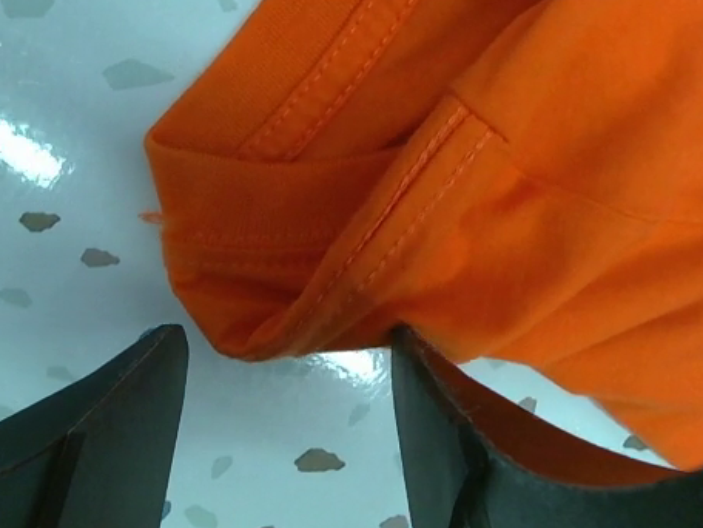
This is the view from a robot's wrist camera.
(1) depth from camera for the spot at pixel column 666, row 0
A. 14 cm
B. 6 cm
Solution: A. 14 cm
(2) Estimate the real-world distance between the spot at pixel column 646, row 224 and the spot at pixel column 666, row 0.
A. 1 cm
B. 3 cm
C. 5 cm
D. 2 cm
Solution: C. 5 cm
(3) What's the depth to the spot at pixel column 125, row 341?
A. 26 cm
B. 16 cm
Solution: B. 16 cm
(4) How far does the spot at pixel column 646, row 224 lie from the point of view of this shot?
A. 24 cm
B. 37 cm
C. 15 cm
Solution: C. 15 cm
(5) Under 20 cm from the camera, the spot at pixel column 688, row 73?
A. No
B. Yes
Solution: B. Yes
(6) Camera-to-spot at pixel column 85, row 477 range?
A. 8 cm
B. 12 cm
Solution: A. 8 cm
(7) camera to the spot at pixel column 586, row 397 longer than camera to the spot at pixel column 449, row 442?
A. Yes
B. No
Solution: A. Yes
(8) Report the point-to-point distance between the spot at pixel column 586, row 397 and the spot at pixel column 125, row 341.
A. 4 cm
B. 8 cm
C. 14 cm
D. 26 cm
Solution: C. 14 cm
